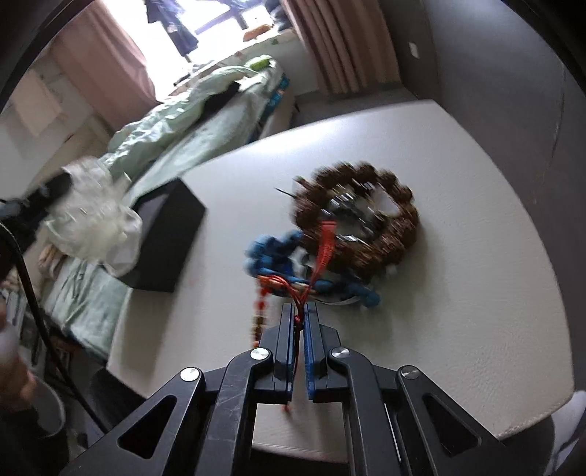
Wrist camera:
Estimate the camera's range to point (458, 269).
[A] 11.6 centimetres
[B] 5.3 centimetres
[A] 11.6 centimetres

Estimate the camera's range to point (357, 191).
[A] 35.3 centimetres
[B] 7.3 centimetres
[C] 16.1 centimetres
[C] 16.1 centimetres

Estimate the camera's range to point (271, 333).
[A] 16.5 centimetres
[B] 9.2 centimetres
[B] 9.2 centimetres

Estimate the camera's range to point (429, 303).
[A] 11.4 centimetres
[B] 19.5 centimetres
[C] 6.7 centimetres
[A] 11.4 centimetres

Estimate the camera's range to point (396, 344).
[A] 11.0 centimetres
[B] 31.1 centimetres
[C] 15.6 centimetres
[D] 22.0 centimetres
[A] 11.0 centimetres

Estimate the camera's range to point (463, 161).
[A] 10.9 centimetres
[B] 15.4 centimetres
[B] 15.4 centimetres

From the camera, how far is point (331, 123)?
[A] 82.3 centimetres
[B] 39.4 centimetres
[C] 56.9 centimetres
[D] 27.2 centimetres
[D] 27.2 centimetres

